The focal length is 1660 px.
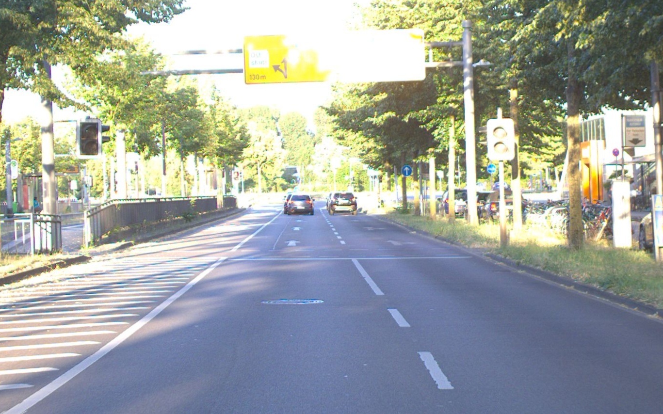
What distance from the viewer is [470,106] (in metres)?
64.2

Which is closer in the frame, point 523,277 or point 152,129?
point 523,277

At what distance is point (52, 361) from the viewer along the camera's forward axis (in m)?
14.7

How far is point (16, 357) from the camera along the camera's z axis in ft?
49.3

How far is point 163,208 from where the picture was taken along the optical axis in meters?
59.3

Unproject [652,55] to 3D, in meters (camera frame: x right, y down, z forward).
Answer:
(5.93, -2.79, 30.65)

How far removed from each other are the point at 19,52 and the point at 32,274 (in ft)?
24.6

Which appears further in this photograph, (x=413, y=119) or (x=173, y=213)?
(x=413, y=119)

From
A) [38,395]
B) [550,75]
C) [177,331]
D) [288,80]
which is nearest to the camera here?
[38,395]

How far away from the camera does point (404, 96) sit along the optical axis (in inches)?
2557

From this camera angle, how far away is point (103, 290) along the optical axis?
25.8 meters

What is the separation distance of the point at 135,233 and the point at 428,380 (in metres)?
36.3

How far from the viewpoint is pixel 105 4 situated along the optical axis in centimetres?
3410

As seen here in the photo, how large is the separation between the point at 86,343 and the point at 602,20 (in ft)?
42.1

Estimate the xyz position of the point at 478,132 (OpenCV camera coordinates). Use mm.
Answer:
(5713, -2877, 64377)

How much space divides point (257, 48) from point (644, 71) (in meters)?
28.8

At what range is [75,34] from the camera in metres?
32.9

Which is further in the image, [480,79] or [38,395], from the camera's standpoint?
[480,79]

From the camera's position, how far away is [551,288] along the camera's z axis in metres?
25.3

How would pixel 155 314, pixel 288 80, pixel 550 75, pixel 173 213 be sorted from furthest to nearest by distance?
pixel 173 213
pixel 288 80
pixel 550 75
pixel 155 314

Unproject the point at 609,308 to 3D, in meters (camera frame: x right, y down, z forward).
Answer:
(3.43, 1.25, 20.44)

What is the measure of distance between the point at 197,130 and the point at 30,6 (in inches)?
1630

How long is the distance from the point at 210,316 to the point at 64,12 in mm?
14354
